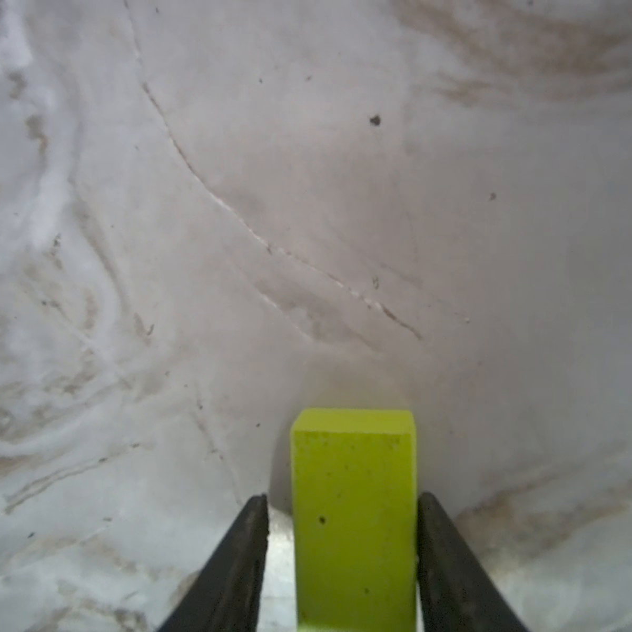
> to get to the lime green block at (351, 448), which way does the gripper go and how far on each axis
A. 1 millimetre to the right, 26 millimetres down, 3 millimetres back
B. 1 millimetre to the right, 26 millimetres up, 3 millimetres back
B.
